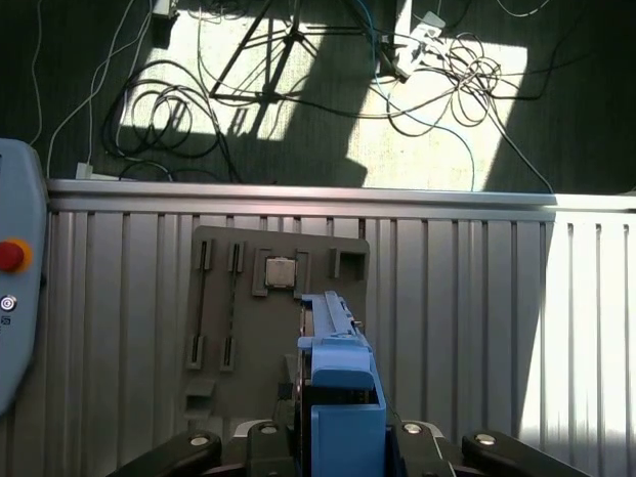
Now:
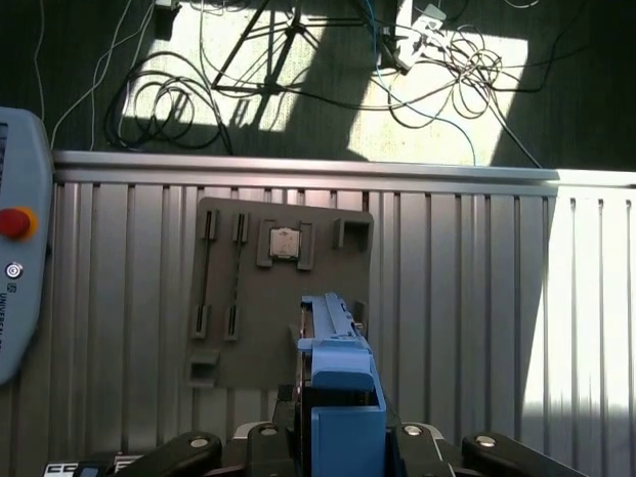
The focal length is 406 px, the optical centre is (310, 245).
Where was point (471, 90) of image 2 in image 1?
[470, 98]
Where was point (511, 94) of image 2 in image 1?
[510, 102]
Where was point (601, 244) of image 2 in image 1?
[599, 269]
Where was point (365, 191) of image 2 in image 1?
[361, 218]
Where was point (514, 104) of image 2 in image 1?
[513, 112]
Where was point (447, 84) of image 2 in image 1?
[446, 92]
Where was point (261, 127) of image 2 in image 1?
[259, 136]
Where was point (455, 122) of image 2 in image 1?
[454, 130]
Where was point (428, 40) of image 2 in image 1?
[427, 48]
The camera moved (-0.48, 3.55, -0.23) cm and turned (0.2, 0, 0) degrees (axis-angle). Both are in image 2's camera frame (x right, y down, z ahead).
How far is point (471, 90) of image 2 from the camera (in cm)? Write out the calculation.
In image 1: (470, 98)
Lens distortion: small
With the camera's turn undone = (470, 98) rotated by (-0.2, 0, 0) degrees = (470, 100)
Disparity in y = 100 - 90 = 10 px
Pixels from centre = 100 - 245 = -145 px
Depth = (focal length * move down - pixels from centre * move ahead) / disparity = (406 * 3.55 - (-145) * (-0.23)) / 10 = (1441.3 - 33.35) / 10 = 1407.95 / 10 = 140.8 cm
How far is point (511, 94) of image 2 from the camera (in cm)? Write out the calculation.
In image 1: (510, 102)
Lens distortion: small
With the camera's turn undone = (510, 102) rotated by (-0.2, 0, 0) degrees = (510, 104)
Disparity in y = 104 - 94 = 10 px
Pixels from centre = 104 - 245 = -141 px
Depth = (focal length * move down - pixels from centre * move ahead) / disparity = (406 * 3.55 - (-141) * (-0.23)) / 10 = (1441.3 - 32.43) / 10 = 1408.87 / 10 = 140.9 cm
